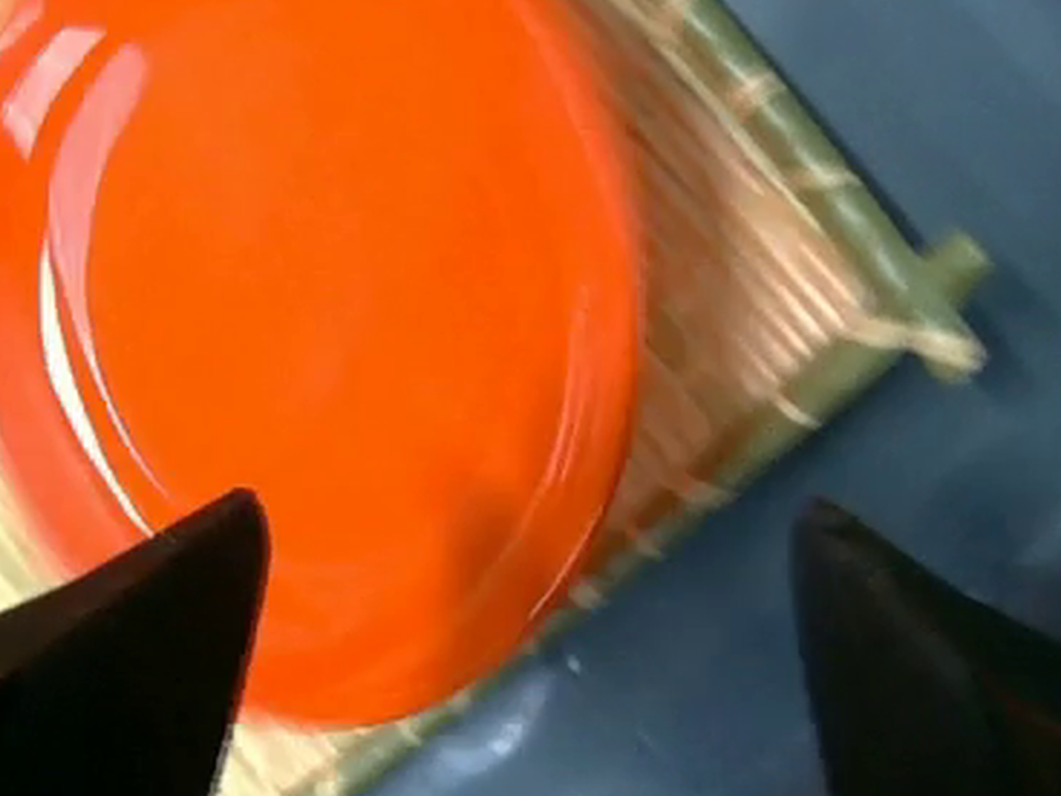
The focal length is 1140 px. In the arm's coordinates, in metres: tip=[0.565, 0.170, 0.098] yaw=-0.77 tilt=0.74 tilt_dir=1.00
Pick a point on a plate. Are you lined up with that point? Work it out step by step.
Plate: at (301, 237)
Spot straight below the gripper: (580, 448)
Error right in the picture ~ -0.053 m
Error up in the picture ~ 0.035 m
Picture right, in the arm's axes = (cos(yaw), sin(yaw)) = (cos(-0.77), sin(-0.77)) = (0.718, -0.696)
Picture up, in the arm's axes = (-sin(yaw), cos(yaw)) = (0.696, 0.718)
Move = error right * picture right + error up * picture up = -0.053 * (0.718, -0.696) + 0.035 * (0.696, 0.718) = (-0.014, 0.062) m
Goal = tip + move = (0.565, 0.170) + (-0.014, 0.062) = (0.551, 0.232) m
Distance to move = sqrt((-0.014)**2 + 0.062**2) = 0.064 m
Lined up (within 0.02 m)? 0.064 >= 0.02, so no
